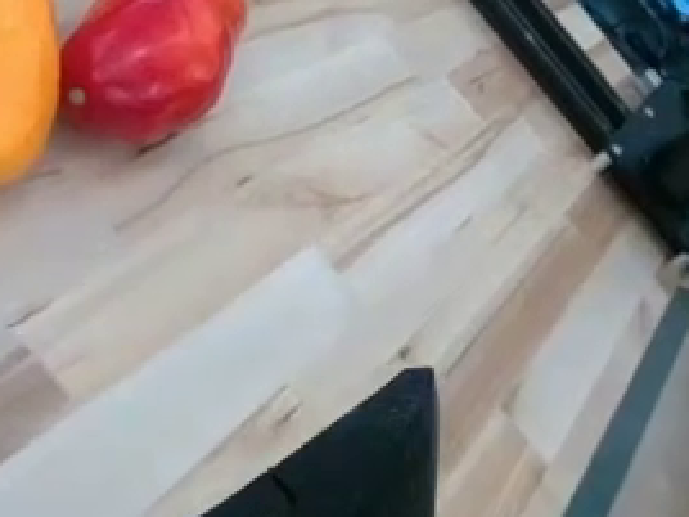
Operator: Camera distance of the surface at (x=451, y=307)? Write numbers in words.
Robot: Forty-seven centimetres.
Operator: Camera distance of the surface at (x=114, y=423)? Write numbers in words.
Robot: Thirty-three centimetres.
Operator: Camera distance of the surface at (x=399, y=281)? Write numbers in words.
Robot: Forty-six centimetres.
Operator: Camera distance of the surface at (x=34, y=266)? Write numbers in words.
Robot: Thirty-five centimetres.
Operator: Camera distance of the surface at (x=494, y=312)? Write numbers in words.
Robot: Fifty centimetres.
